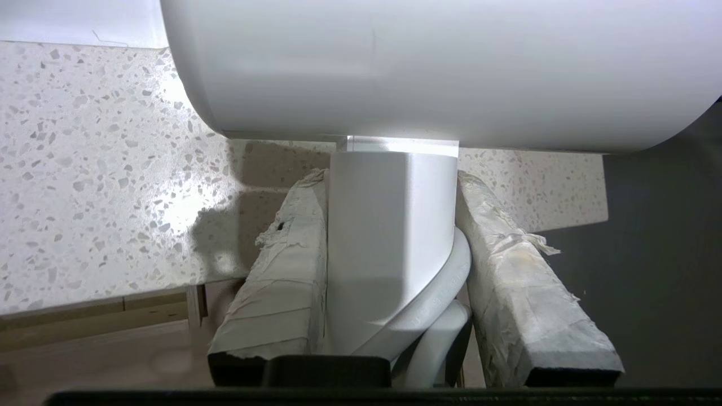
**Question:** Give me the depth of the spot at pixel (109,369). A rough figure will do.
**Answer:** Roughly 65 centimetres from the viewpoint.

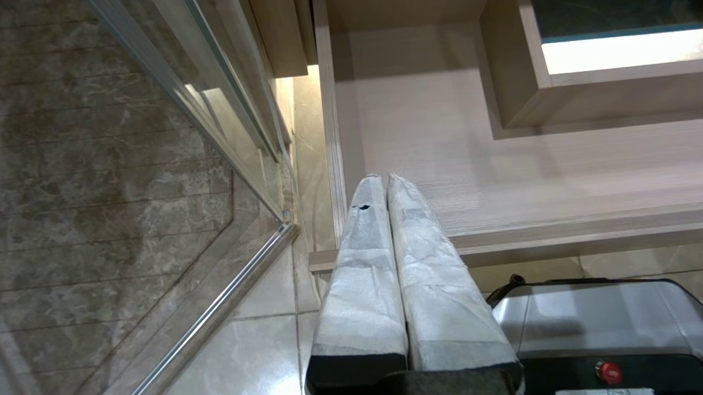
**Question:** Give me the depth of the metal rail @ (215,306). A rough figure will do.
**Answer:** Roughly 67 centimetres from the viewpoint.

